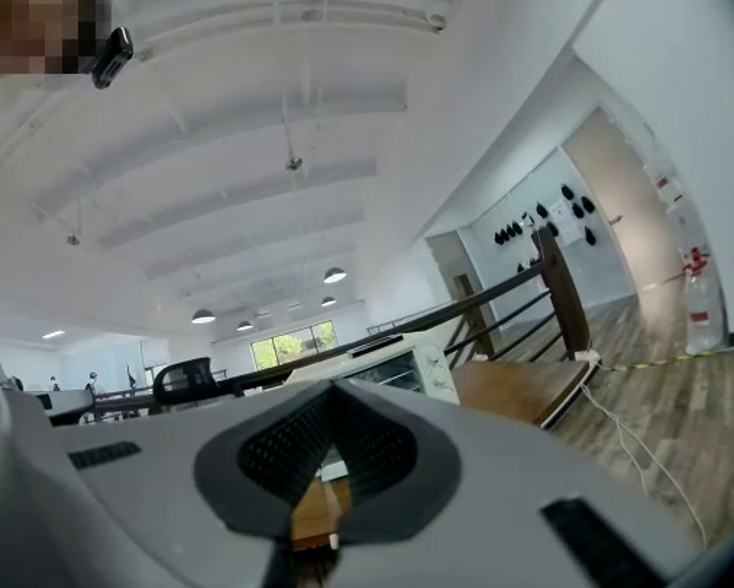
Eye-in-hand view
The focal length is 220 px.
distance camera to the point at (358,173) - 12 feet
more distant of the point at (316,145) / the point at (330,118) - the point at (316,145)
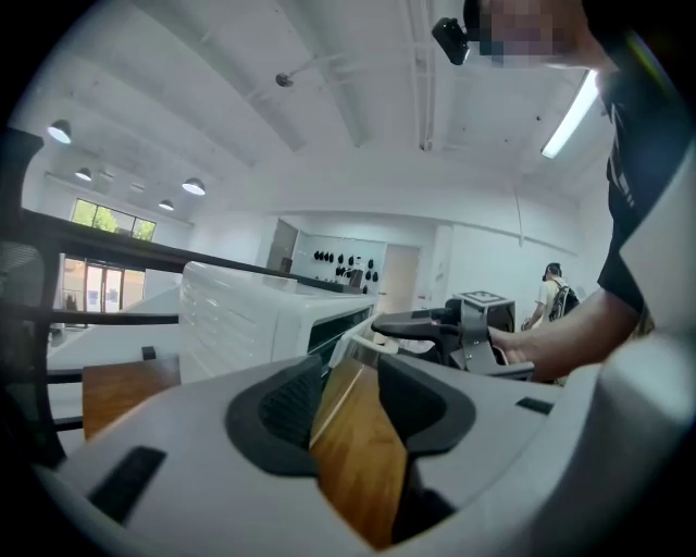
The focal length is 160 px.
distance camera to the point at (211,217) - 13 feet
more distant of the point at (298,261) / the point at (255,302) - the point at (298,261)
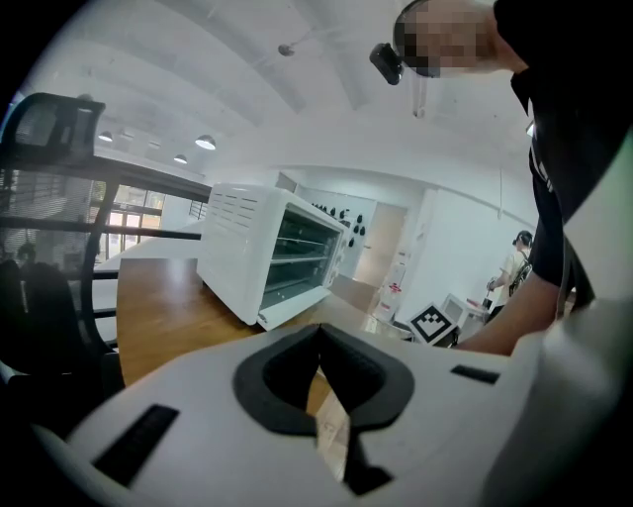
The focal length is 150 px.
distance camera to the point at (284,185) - 14 feet
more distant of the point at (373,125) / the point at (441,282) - the point at (373,125)
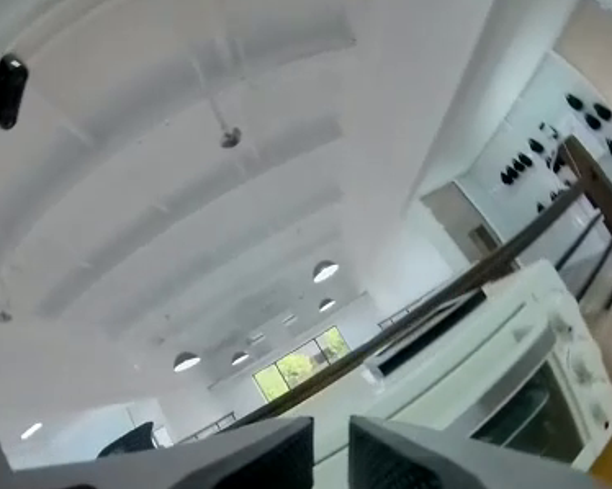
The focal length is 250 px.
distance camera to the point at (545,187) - 9 feet
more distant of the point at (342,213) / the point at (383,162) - the point at (342,213)
